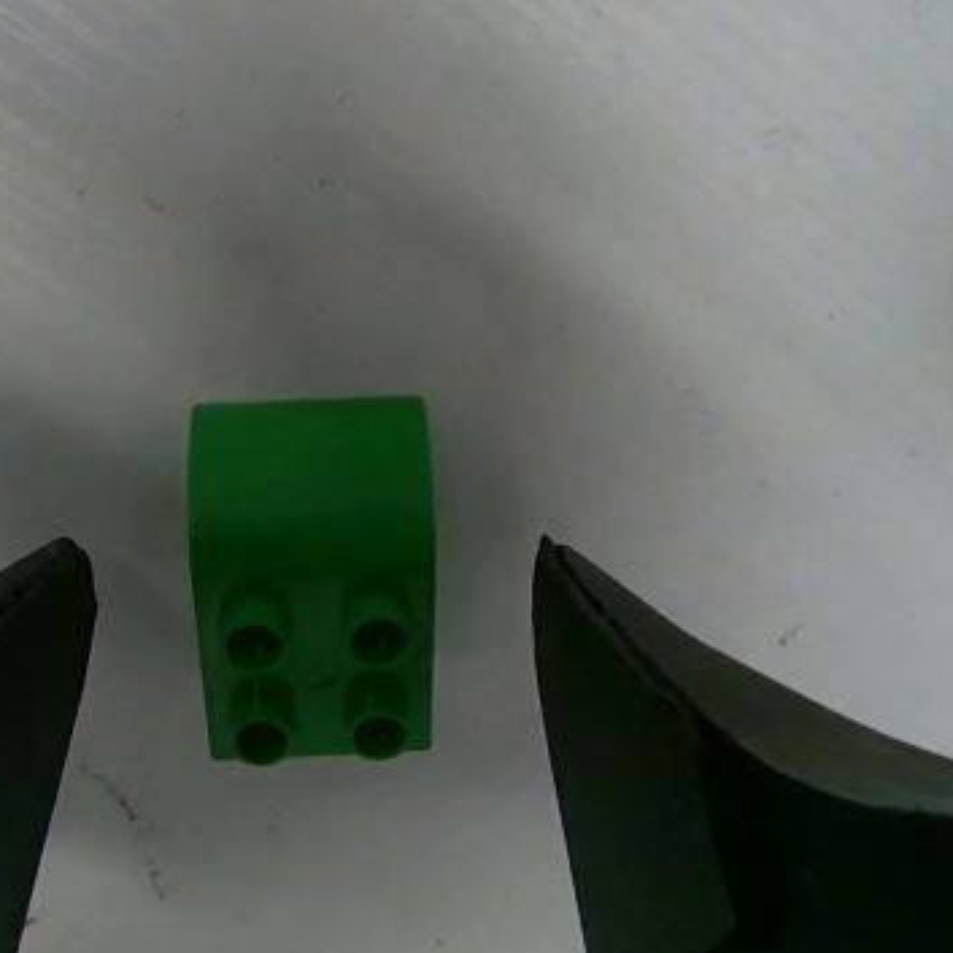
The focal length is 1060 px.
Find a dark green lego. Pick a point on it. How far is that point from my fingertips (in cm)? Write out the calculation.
Where the fingertips would meet: pixel (309, 566), depth ≈ 14.9 cm
Dark green lego: pixel (314, 519), depth ≈ 13.3 cm
Forward = object depth - fingertip depth = 13.3 - 14.9 = -1.6 cm
Right of the fingertips ≈ 0.1 cm
Down from the fingertips ≈ -0.8 cm
Distance = √(forward² + right² + down²) = √((-1.6)² + 0.1² + (-0.8)²) = 1.8 cm
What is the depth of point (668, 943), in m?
0.085
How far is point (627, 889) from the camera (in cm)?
9.8
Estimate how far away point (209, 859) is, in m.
0.186
